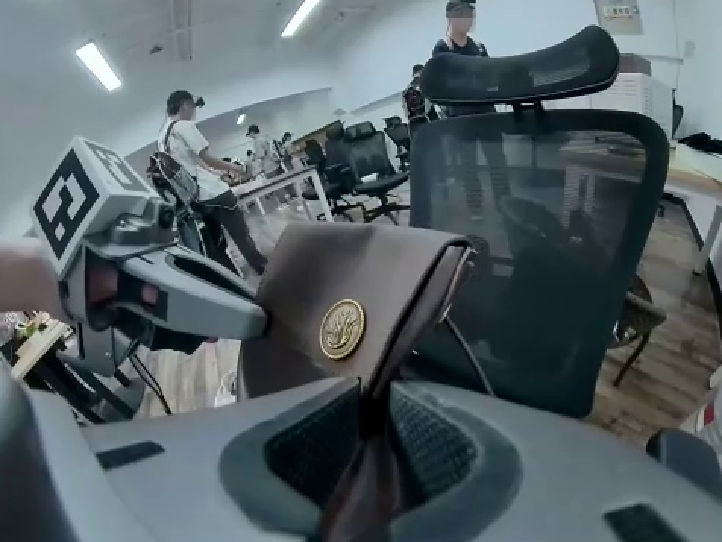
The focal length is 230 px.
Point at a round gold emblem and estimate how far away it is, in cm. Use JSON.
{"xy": [343, 322], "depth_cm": 12.1}
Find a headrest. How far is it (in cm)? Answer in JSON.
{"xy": [361, 131], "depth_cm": 227.5}
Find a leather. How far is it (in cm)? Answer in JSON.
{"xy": [398, 271], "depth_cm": 11.3}
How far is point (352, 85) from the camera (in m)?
3.734
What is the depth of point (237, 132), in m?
3.858
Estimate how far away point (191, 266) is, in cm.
15.8
